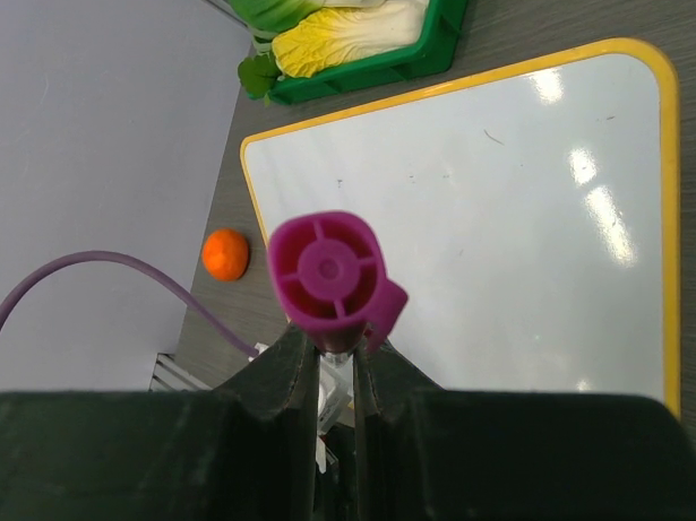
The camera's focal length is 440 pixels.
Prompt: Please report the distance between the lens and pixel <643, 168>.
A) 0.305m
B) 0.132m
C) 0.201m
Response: C) 0.201m

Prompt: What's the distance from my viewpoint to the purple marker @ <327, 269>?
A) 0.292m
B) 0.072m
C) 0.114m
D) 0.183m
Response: B) 0.072m

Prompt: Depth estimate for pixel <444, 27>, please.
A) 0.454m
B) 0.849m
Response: A) 0.454m

